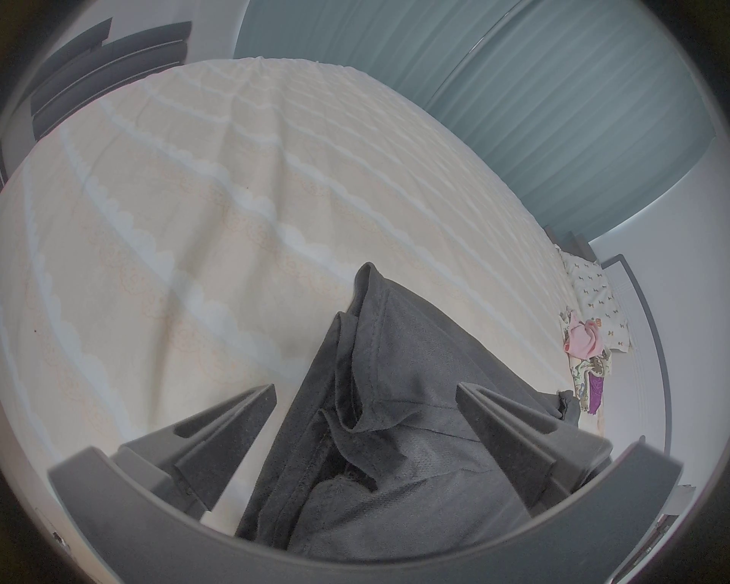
Operator: Depth reading at the surface at <422, 135>?
(A) 43.6 cm
(B) 25.7 cm
Robot: (A) 43.6 cm
Operator: How far do you reckon the surface at <272, 119> is from the surface at <210, 149>?
(A) 5.1 cm
(B) 2.7 cm
(C) 9.9 cm
Robot: (C) 9.9 cm
Operator: At what distance from the camera does the surface at <210, 149> appear?
(A) 22.4 cm
(B) 12.7 cm
Robot: (B) 12.7 cm
Operator: What's the spatial distance between the surface at <232, 345> and the surface at <497, 304>?
(A) 14.1 cm
(B) 29.5 cm
Robot: (B) 29.5 cm
Operator: What is the depth value of the surface at <232, 345>?
(A) 9.3 cm
(B) 2.7 cm
(C) 5.1 cm
Robot: (A) 9.3 cm
Operator: Identify whichever of the surface at <272, 119> and the surface at <497, 304> lies farther from the camera.
(A) the surface at <272, 119>
(B) the surface at <497, 304>
Robot: (B) the surface at <497, 304>
Operator: the depth at the surface at <281, 218>?
(A) 6.6 cm
(B) 13.9 cm
Robot: (B) 13.9 cm
